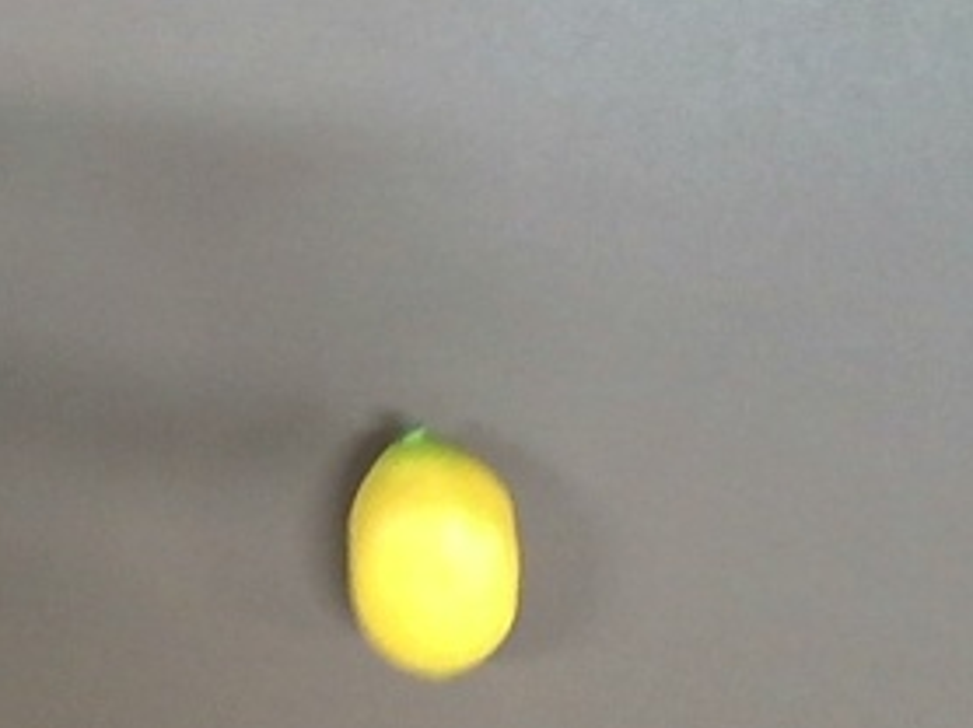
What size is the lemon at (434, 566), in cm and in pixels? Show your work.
True span ≈ 8.7 cm
Endpoints: (434, 435), (434, 680)
Span in the image = 680 - 435 = 245 px
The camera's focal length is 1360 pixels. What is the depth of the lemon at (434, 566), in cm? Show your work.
Depth = focal length · true span / span in the image = 1360 · 8.7 / 245 = 48.3 cm
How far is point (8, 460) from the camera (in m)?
0.520
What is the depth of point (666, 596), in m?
0.512
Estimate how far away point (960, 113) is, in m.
0.459
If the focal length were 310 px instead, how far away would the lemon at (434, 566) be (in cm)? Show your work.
Depth = focal length · true span / span in the image = 310 · 8.7 / 245 = 11.0 cm
